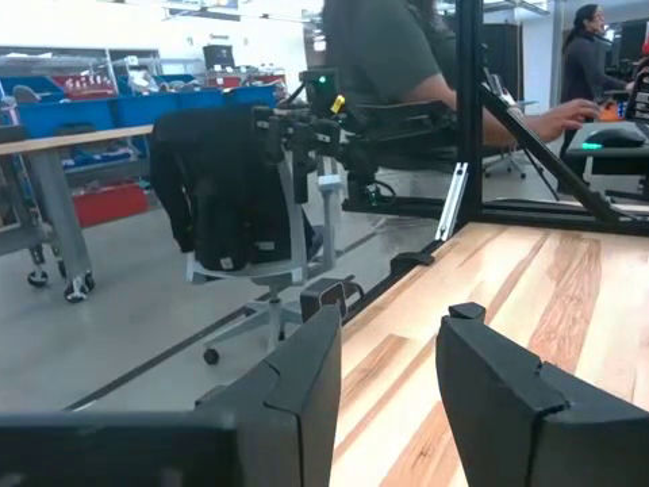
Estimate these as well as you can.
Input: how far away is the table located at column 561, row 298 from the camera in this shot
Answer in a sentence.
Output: The camera depth at the table located at column 561, row 298 is 49.2 cm.
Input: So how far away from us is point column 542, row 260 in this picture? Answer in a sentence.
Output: Looking through the camera, point column 542, row 260 is about 59.4 cm away.
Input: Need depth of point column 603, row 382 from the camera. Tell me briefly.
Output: Point column 603, row 382 sits 35.1 cm from the camera.
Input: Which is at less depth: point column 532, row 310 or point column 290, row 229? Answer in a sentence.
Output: For point column 532, row 310 versus point column 290, row 229, closer to the camera is point column 532, row 310.
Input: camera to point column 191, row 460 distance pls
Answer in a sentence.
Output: In camera coordinates, point column 191, row 460 has a depth of 3.6 cm.
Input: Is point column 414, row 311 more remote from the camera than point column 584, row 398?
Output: Yes.
